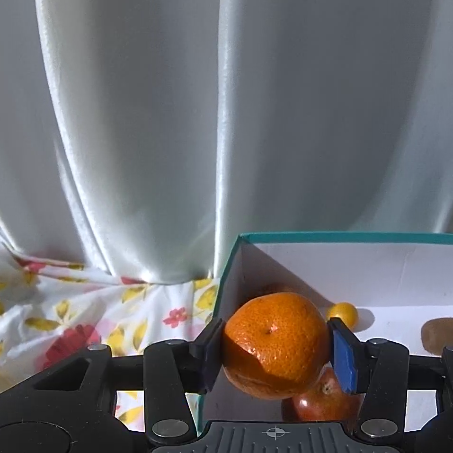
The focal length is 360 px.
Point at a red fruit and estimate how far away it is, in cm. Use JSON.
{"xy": [323, 404], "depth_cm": 25.9}
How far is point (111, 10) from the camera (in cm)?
23.0
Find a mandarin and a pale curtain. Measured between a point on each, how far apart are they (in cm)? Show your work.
Mandarin: at (273, 342), depth ≈ 12.0 cm
Pale curtain: at (226, 93), depth ≈ 28.6 cm
Difference across the image ≈ 16.7 cm
Depth difference = 28.6 − 12.0 = 16.6 cm
Straight-line distance = √(difference across the image² + depth difference²) = √(16.7² + 16.6²) = 23.5 cm
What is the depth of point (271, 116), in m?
0.32
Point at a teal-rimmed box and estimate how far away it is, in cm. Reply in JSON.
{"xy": [368, 238], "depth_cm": 34.4}
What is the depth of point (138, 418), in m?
0.30
